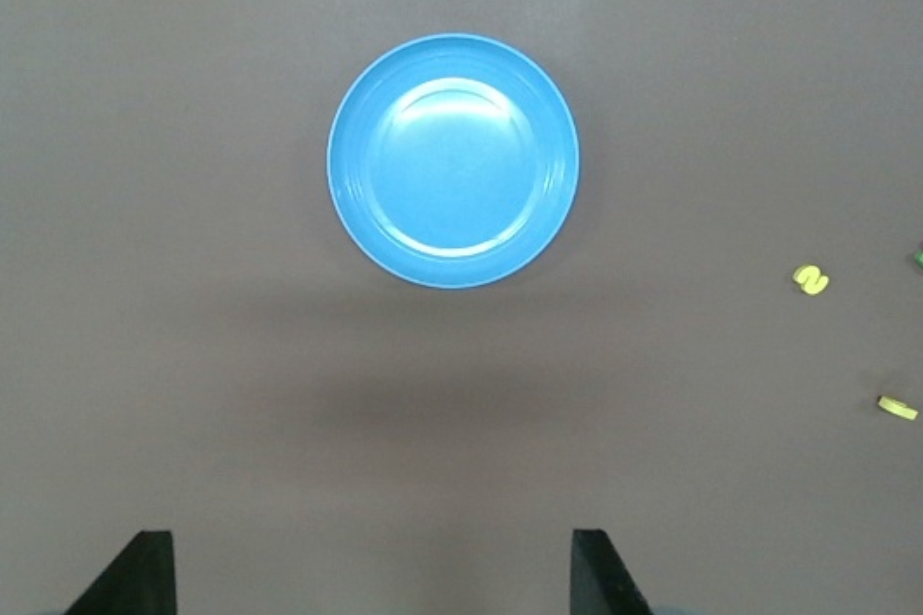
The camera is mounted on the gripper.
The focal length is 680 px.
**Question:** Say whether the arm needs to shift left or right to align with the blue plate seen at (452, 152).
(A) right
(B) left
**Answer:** A

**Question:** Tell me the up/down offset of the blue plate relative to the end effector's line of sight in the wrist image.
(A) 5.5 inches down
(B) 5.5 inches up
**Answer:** B

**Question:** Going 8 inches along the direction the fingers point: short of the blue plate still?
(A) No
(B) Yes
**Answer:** B

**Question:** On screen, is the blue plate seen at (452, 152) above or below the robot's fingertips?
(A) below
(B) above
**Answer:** B

